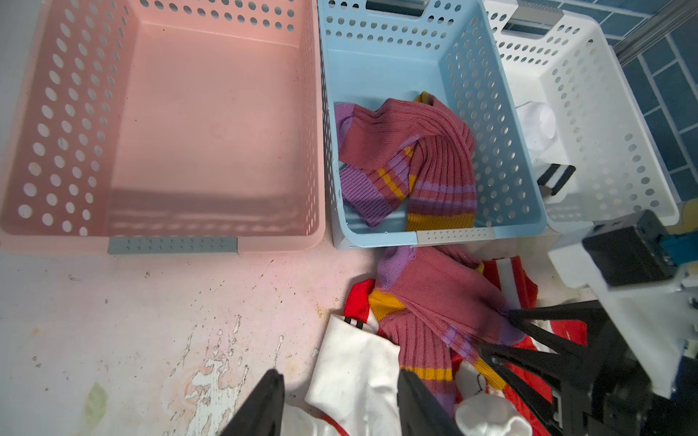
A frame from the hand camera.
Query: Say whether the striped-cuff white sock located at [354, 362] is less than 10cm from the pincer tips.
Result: No
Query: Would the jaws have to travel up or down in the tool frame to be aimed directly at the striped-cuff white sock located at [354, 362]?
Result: Down
